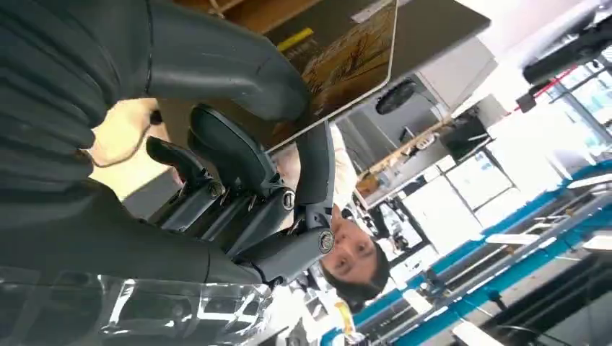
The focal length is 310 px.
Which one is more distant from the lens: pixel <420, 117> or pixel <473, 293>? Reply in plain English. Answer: Pixel <473, 293> is farther.
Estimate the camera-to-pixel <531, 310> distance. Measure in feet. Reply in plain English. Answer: Estimated at 9.7 ft.
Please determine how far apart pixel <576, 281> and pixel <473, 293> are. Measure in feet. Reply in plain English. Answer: 3.7 ft or so.
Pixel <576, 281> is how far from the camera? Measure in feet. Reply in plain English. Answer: 9.5 ft, roughly.
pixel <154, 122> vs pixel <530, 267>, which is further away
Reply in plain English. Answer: That's pixel <530, 267>.
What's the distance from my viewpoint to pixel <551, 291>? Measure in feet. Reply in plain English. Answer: Close to 9.8 ft.
